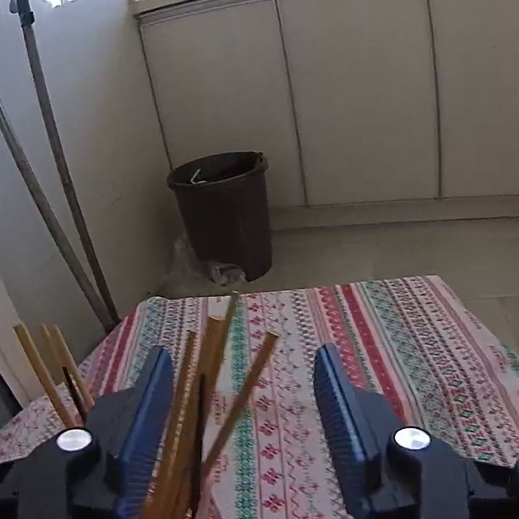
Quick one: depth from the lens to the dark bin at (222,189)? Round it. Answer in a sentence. The distance between the lens and the dark bin at (222,189) is 39 inches.
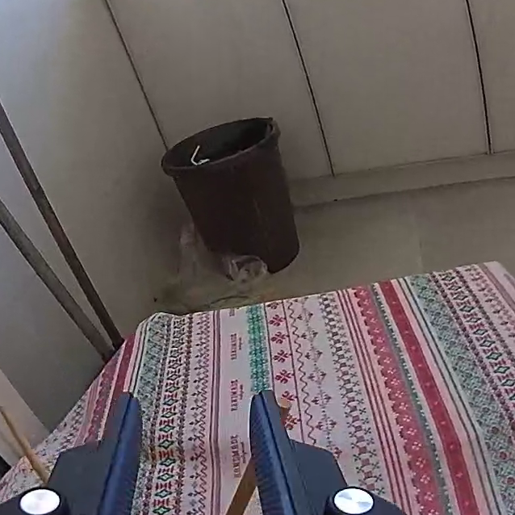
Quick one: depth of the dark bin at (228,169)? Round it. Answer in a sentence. The distance between the lens and the dark bin at (228,169) is 37 inches.
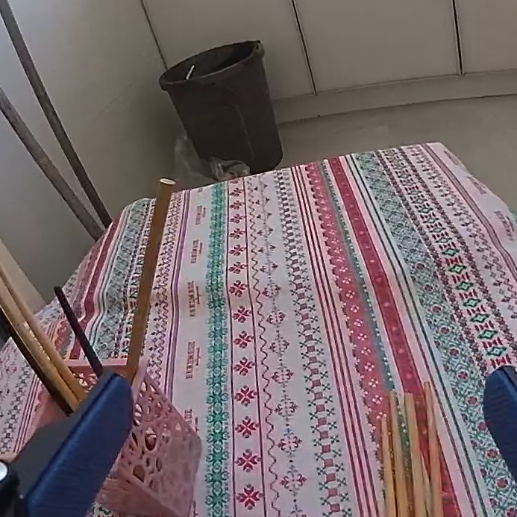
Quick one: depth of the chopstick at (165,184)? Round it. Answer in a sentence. The distance between the lens and the chopstick at (165,184) is 9 inches.
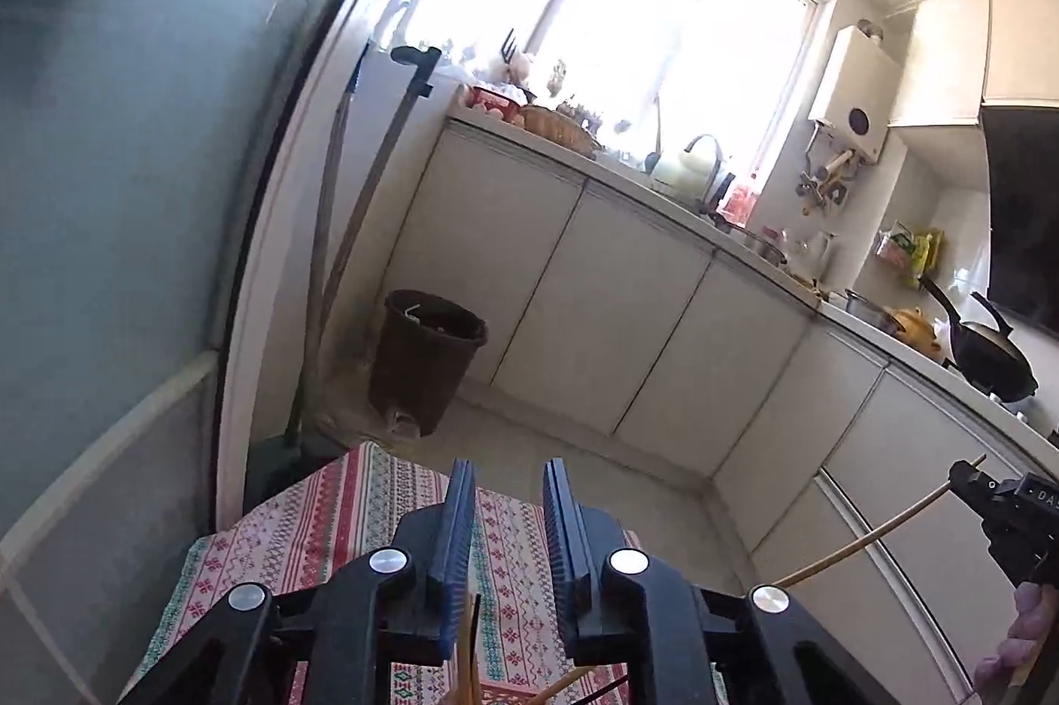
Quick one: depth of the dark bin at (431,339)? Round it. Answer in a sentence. The distance between the lens and the dark bin at (431,339) is 39 inches.
